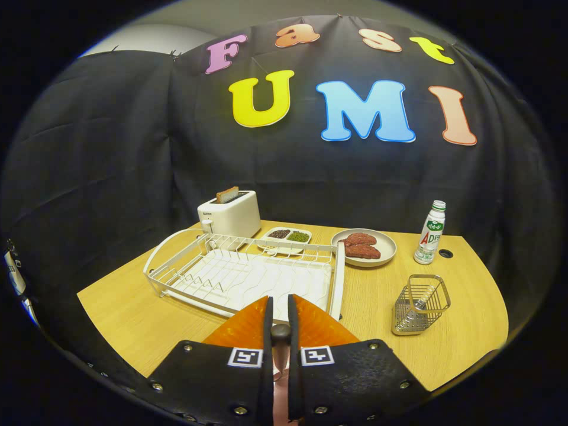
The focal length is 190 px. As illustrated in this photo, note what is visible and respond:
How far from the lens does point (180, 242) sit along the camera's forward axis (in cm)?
70.0

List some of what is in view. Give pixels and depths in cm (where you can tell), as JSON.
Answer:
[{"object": "dish rack", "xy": [247, 276], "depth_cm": 45.5}, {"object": "orange plate", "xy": [247, 328]}]

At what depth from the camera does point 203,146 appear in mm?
853

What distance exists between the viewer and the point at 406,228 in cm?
65.4

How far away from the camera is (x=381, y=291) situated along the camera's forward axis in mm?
362

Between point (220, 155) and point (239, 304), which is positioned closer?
point (239, 304)

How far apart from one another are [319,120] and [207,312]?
0.775 metres

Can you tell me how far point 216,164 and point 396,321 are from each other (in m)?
0.939

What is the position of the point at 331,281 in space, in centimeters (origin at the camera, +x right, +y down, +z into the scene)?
(11.0, 17.8, 40.8)

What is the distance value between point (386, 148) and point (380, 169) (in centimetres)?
9.5

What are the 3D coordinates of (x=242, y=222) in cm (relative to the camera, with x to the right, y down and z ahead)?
(-13.4, 3.4, 62.3)

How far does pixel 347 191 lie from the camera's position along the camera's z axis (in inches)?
27.83

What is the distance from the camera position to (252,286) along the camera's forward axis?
41.5 cm

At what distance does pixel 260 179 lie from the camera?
0.813 meters

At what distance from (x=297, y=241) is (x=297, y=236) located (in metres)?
0.037

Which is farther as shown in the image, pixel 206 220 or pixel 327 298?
pixel 206 220

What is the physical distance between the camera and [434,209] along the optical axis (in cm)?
39.1

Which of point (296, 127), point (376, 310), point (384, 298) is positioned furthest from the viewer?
point (296, 127)
